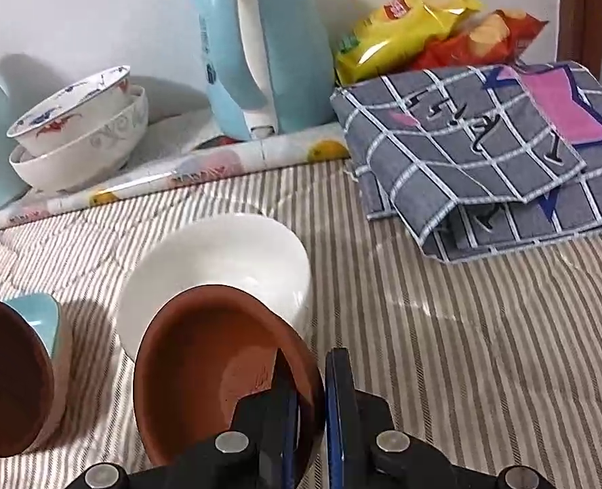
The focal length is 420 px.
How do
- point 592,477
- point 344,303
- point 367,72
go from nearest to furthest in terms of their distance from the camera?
point 592,477 → point 344,303 → point 367,72

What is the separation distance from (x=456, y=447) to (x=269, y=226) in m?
0.176

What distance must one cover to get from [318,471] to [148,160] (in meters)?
0.408

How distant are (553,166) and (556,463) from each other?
22.9 centimetres

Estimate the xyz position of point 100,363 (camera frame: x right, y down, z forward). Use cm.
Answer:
(-15.5, 9.0, 28.6)

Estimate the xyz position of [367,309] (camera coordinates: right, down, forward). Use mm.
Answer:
(45, 44, 278)

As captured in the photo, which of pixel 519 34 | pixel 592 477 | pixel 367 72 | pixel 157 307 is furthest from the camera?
pixel 367 72

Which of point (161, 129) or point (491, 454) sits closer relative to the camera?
point (491, 454)

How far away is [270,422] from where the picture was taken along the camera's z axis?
8.2 centimetres

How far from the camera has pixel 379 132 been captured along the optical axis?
30.8cm

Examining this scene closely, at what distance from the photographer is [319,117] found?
0.430 m

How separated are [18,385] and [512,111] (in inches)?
15.61

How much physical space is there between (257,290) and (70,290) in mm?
201

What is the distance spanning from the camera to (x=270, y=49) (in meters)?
0.370

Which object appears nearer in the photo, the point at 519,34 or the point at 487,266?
the point at 487,266

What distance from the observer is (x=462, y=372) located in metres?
0.232

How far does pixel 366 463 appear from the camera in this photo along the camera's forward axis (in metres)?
0.071

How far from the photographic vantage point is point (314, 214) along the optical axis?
13.98 inches

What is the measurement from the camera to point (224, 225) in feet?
0.916

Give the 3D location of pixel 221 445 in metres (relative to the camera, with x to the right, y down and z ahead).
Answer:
(-0.016, 0.039, 0.073)

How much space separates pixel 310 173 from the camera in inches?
15.56

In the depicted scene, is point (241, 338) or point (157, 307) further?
point (157, 307)
